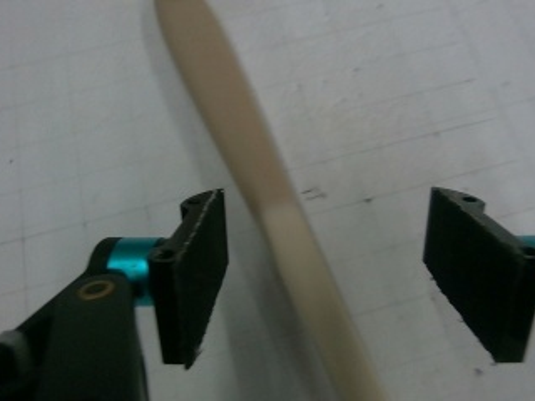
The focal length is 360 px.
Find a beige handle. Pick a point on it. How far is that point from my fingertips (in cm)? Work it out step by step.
Where the fingertips would meet: at (317, 227), depth ≈ 11.2 cm
Beige handle: at (196, 42), depth ≈ 15.5 cm
Forward = object depth - fingertip depth = 15.5 - 11.2 = 4.3 cm
Right of the fingertips ≈ -4.8 cm
Down from the fingertips ≈ -7.6 cm
Distance = √(forward² + right² + down²) = √(4.3² + (-4.8)² + (-7.6)²) = 10.0 cm
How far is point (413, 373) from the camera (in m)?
0.121
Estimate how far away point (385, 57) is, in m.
0.157
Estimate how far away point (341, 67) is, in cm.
15.6
